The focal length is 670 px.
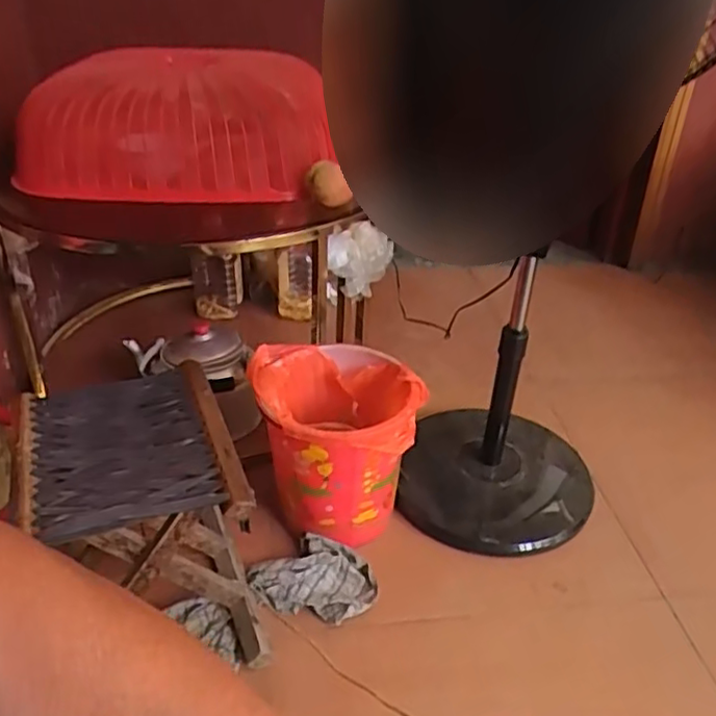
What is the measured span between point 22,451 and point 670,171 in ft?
5.877

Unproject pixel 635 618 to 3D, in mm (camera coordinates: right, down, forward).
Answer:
(419, 394, 1009)

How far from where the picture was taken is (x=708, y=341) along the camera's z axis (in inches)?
71.16

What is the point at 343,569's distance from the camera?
1026 millimetres

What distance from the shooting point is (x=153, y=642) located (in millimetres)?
320

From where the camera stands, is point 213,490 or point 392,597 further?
point 392,597

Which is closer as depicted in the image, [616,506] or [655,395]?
[616,506]

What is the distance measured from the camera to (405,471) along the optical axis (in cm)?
127.3

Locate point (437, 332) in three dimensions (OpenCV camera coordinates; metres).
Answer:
(0.194, -0.062, 1.630)

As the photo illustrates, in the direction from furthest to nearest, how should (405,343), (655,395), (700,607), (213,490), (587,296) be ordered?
(587,296)
(405,343)
(655,395)
(700,607)
(213,490)

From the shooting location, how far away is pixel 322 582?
100.6cm

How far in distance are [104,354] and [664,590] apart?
1.102 metres

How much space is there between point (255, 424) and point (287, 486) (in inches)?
10.35

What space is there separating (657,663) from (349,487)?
506 millimetres

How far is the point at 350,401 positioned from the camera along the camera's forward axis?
110.9cm

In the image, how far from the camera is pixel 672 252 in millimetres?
1977

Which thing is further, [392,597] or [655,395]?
[655,395]

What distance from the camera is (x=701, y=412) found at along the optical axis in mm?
1502

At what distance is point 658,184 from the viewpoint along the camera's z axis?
74.92 inches

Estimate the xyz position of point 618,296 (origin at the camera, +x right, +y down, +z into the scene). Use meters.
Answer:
(0.733, -0.174, 1.878)

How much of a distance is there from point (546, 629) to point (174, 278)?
1.215 meters

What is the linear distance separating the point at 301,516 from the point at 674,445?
782mm

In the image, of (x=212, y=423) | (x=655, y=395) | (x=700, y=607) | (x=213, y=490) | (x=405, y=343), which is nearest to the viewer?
(x=213, y=490)
